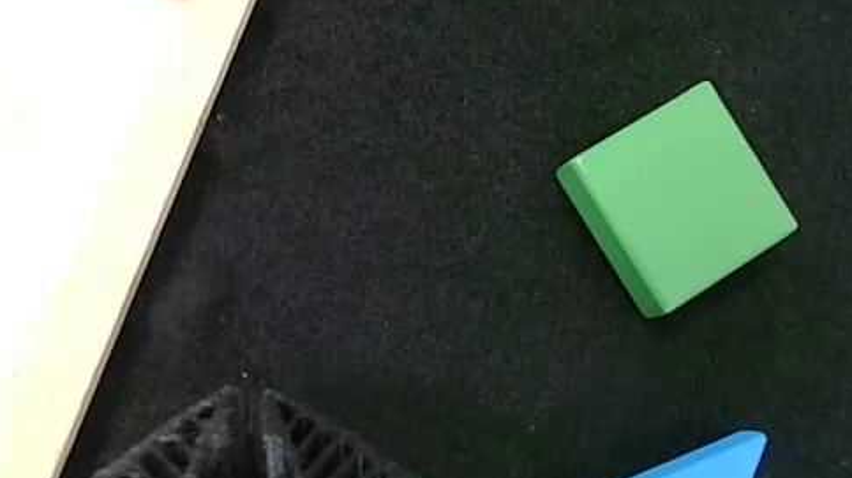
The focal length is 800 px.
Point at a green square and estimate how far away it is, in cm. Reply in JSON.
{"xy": [672, 196], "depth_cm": 16.0}
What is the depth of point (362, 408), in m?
0.153
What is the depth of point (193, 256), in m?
0.151
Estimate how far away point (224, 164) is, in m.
0.155
